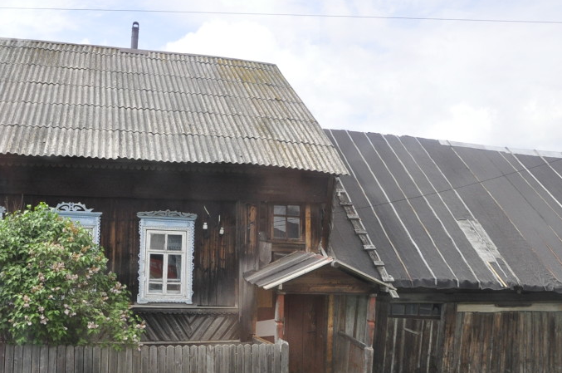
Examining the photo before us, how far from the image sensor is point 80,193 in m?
10.2

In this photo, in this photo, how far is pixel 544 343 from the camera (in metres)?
12.3

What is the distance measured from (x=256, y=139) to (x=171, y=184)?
175 centimetres

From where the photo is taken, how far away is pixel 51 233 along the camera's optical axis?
8.01 m

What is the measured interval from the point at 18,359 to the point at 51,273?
1.19 metres

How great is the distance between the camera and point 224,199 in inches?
424

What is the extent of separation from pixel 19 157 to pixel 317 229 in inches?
203

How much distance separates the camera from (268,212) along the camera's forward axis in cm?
1095

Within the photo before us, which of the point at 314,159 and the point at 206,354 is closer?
the point at 206,354

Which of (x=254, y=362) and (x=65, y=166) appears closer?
(x=254, y=362)

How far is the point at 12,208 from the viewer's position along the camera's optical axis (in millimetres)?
10032

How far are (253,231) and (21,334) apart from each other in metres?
4.31

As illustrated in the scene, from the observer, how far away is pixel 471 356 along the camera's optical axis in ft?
38.6

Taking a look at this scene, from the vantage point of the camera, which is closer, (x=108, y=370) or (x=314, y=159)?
(x=108, y=370)

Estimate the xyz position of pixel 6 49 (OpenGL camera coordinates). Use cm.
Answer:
(-595, 296, -1316)

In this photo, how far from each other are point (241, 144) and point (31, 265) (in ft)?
14.1

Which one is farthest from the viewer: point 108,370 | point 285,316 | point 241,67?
point 241,67

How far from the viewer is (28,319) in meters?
7.44

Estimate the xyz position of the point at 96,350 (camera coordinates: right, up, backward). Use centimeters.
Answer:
(-236, -209, -794)

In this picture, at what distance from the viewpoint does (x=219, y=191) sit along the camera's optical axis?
1075 cm

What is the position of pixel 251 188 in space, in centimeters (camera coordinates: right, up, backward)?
(-53, -4, -1085)

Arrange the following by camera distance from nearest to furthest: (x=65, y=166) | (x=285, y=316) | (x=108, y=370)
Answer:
(x=108, y=370)
(x=65, y=166)
(x=285, y=316)

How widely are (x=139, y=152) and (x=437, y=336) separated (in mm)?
6331
